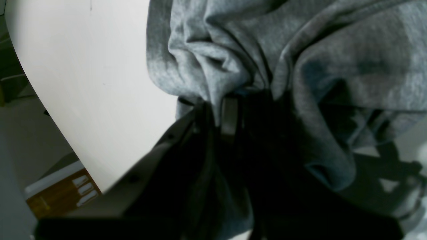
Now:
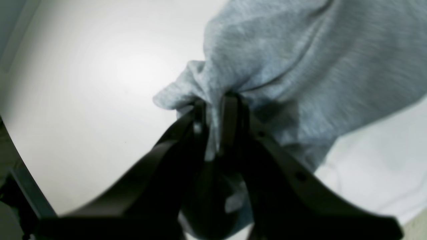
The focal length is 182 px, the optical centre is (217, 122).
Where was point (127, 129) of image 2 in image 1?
[106, 69]
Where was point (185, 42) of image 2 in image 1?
out of view
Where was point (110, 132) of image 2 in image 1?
[92, 71]
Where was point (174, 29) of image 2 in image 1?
out of view
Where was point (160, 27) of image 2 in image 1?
out of view
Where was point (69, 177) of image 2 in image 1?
[74, 115]
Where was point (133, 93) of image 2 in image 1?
[101, 14]
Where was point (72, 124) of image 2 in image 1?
[61, 57]
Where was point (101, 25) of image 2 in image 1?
out of view
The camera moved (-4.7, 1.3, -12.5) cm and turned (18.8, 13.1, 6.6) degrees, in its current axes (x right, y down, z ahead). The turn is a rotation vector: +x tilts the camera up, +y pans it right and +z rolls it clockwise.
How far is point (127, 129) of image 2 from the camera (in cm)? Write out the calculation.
In image 1: (106, 69)
Lens distortion: small
Without the rotation = (106, 69) rotated by (-18.8, -13.1, -6.6) degrees = (41, 144)
Disparity in x = 41 - 127 = -86 px
Pixels from centre = 41 - 217 = -176 px
Depth = (focal length · move right - pixels from centre · move ahead) / disparity = (182 · (-4.7) - (-176) · (-12.5)) / (-86) = (-855.4 - 2200) / (-86) = -3055.4 / (-86) = 35.5 cm
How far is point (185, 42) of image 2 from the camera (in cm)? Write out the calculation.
In image 1: out of view, so can't triangulate
Depth ≈ 28.4 cm
